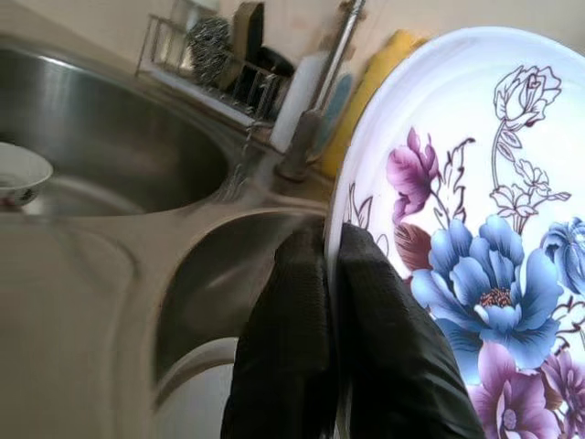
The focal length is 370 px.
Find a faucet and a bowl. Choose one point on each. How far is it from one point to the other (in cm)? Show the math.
Faucet: at (293, 166), depth ≈ 40.5 cm
Bowl: at (25, 171), depth ≈ 44.0 cm
Gap across the image ≈ 32.1 cm
Depth gap = 44.0 − 40.5 = 3.5 cm
Total distance = √(gap across the image² + depth gap²) = √(32.1² + 3.5²) = 32.3 cm
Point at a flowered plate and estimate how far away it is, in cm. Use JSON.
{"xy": [462, 177], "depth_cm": 13.8}
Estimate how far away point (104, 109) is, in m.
0.477
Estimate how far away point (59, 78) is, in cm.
45.6
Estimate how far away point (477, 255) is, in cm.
13.5
